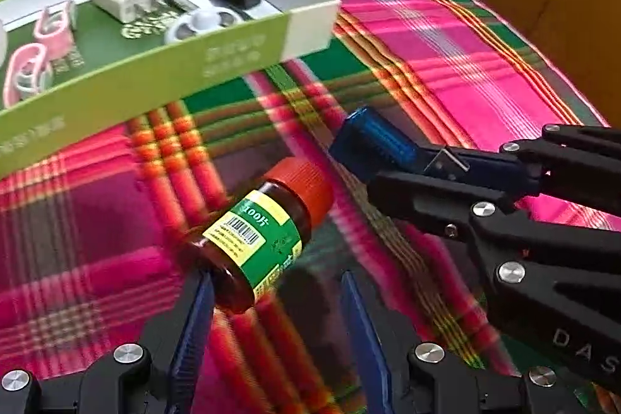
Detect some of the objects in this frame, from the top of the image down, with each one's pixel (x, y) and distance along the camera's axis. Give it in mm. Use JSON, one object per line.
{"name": "pink plastic clip", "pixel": [54, 31], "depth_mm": 192}
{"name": "pink plastic clip", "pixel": [29, 73], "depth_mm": 168}
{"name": "brown bottle", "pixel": [249, 246], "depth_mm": 111}

